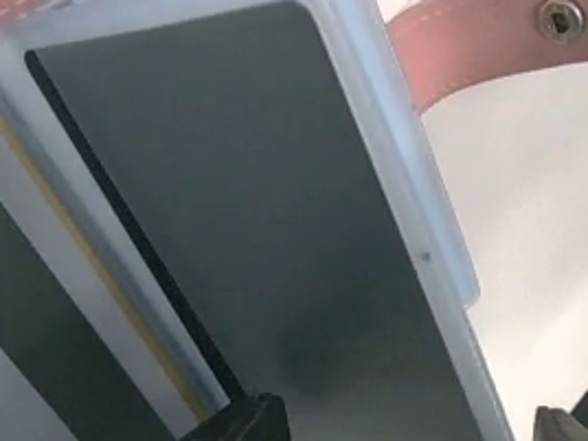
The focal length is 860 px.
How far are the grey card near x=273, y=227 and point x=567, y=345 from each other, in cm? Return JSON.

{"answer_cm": 15.8}

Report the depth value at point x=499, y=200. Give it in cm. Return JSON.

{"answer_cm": 22.1}

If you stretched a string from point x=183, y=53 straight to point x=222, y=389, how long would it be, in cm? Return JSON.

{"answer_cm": 6.8}

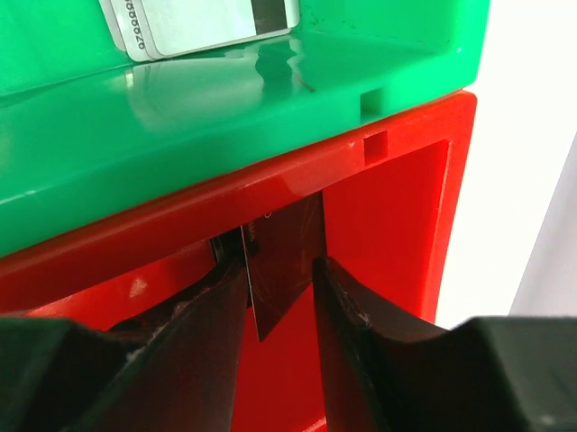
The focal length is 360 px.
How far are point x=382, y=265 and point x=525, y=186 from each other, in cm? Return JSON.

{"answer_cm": 23.2}

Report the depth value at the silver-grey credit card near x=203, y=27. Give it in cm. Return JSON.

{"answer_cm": 11.5}

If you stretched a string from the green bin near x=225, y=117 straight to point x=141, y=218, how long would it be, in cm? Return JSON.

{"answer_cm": 2.5}

